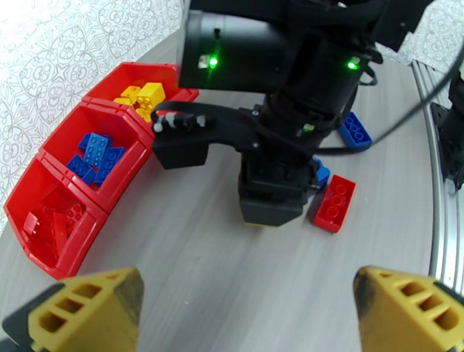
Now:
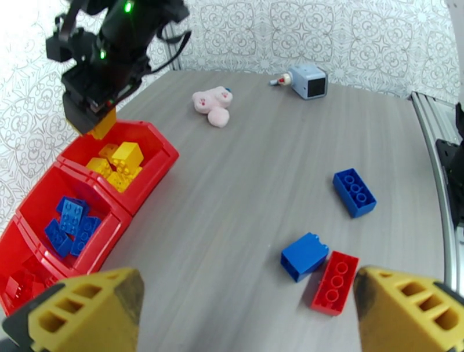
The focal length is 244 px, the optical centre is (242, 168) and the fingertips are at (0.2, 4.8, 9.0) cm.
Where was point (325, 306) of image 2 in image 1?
[326, 220]
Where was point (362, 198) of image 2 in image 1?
[359, 136]
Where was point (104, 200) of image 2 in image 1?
[132, 128]
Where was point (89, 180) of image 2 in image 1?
[118, 112]
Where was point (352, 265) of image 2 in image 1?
[350, 188]
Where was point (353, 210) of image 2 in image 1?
[351, 144]
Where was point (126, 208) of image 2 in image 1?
[151, 135]
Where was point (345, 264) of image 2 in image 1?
[344, 187]
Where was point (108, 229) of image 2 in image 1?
[134, 155]
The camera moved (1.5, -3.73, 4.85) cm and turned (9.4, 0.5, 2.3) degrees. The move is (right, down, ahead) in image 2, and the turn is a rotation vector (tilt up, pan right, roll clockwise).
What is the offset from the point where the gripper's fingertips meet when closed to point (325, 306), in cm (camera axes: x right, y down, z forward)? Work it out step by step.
Match in image 1: (326, 220)
Lens distortion: too large to triangulate
Estimated depth ≈ 19.5 cm
Right of the camera ≈ 8.0 cm
Down from the camera ≈ 13.3 cm
From the fingertips = (right, down, depth) − fingertips = (8.0, 13.3, 19.5) − (0.2, 4.8, 9.0) = (7.8, 8.5, 10.5) cm
If I closed now, would that point be between the fingertips? no
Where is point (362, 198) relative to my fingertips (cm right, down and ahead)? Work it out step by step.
Match in image 1: (359, 136)
Lens distortion: too large to triangulate
Estimated depth ≈ 27.8 cm
Right of the camera ≈ 15.1 cm
Down from the camera ≈ 3.8 cm
From the fingertips = (right, down, depth) − fingertips = (15.1, 3.8, 27.8) − (0.2, 4.8, 9.0) = (14.9, -1.0, 18.8) cm
If I closed now, would that point be between the fingertips? no
